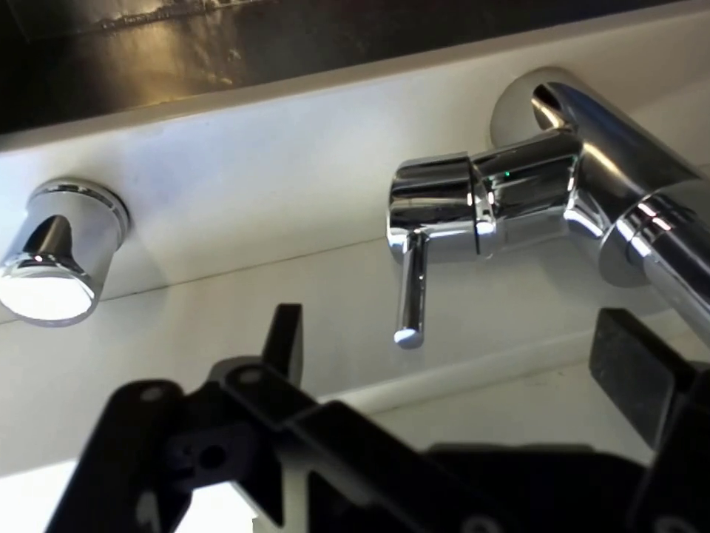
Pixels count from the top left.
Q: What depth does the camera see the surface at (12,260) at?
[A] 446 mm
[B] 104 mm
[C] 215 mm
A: [C]
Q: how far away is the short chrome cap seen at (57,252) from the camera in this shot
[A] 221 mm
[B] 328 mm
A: [A]
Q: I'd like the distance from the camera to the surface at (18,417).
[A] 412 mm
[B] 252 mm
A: [B]
